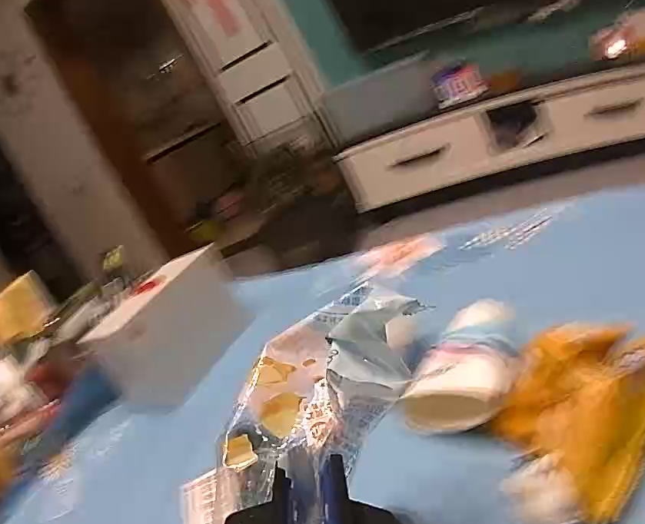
checking depth order, point (314, 304) or point (413, 448) nearer the camera?
=> point (413, 448)
checking depth order, point (181, 349) or point (588, 335) nearer the camera?
=> point (588, 335)
checking depth order, point (177, 108) or point (610, 349) nearer the camera?
=> point (610, 349)
What is the depth value of point (96, 306), in metres?
=> 0.708
How far is point (181, 349) located from point (96, 306), in metres?
=> 0.272
Any idea how far point (413, 448) is from point (177, 108), in metres?
=> 3.659
